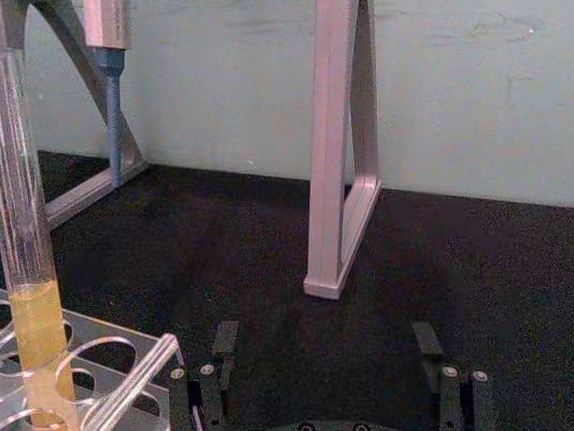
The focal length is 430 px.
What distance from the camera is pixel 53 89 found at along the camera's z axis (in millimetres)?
537

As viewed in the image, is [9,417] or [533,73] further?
[533,73]

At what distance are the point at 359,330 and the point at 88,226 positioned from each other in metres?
0.277

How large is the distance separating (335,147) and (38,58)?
0.447 meters

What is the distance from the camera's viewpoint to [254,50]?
0.419 meters

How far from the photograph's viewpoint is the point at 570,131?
1.152 ft

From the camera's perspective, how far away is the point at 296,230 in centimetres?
37.9

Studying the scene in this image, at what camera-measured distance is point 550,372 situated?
0.234m

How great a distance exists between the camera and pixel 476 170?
1.301 feet

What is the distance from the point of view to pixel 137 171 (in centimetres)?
50.4

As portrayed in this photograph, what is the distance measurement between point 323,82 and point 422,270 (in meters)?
0.159

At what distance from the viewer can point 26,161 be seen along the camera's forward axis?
0.166m

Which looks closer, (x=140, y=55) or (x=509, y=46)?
(x=509, y=46)

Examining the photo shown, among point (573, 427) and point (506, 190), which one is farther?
point (506, 190)

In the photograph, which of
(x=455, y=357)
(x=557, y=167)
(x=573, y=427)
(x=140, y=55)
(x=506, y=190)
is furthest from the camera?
(x=140, y=55)

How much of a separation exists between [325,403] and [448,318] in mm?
101

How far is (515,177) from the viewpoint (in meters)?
0.386

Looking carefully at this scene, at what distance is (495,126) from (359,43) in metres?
0.157

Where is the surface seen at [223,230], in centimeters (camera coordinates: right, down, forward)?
(-5.7, 1.3, 38.7)

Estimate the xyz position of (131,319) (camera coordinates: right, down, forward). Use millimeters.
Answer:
(-106, 71, 297)

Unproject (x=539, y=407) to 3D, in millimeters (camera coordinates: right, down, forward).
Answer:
(131, 100, 217)

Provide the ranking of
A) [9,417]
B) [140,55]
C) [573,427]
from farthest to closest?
[140,55] → [573,427] → [9,417]

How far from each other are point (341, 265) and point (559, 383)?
14.8 centimetres
